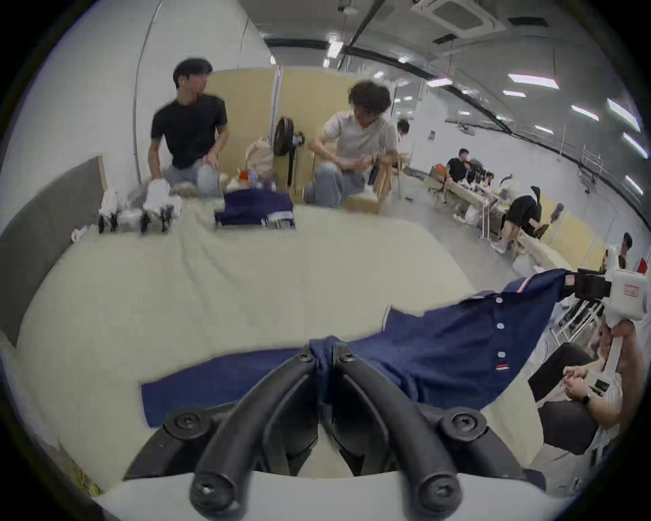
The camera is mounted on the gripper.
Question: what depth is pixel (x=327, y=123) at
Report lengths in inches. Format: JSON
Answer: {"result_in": 42.3}

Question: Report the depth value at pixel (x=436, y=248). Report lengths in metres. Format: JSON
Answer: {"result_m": 0.794}

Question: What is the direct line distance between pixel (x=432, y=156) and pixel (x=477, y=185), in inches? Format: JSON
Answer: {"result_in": 185.5}

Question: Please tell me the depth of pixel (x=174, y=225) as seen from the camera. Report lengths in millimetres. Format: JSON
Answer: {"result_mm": 628}

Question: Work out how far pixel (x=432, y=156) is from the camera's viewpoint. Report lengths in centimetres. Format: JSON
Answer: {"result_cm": 590.6}

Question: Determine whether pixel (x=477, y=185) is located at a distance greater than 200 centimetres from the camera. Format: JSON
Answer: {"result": true}

